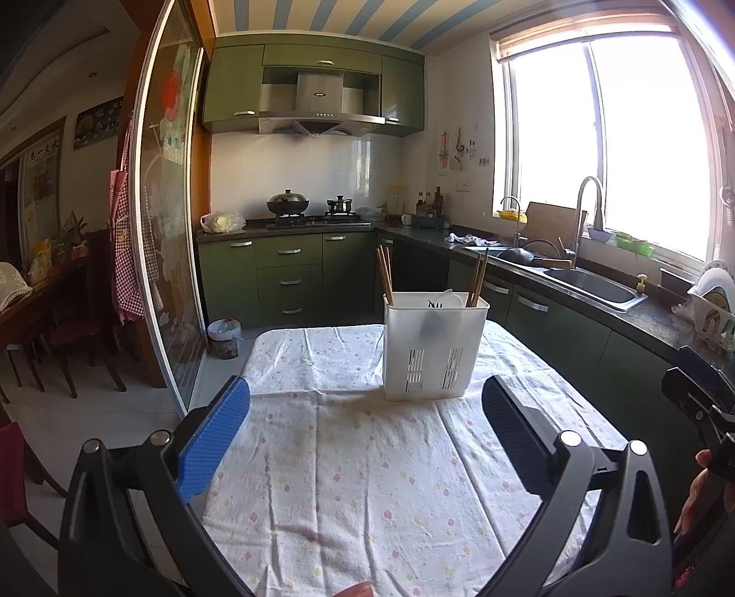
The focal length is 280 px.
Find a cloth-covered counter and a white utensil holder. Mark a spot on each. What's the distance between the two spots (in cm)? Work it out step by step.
Cloth-covered counter: pixel (368, 482), depth: about 27.5 cm
White utensil holder: pixel (434, 346), depth: about 37.7 cm
Difference in the image plane: about 17.2 cm
Depth difference = 37.7 - 27.5 = 10.2 cm
Total distance = sqrt(difference in the image plane^2 + depth difference^2) = sqrt(17.2^2 + 10.2^2) = 20.0 cm
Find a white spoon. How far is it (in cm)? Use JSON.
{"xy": [448, 298], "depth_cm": 40.9}
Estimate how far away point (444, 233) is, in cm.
173.9
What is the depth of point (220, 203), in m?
2.05
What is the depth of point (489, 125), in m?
1.47
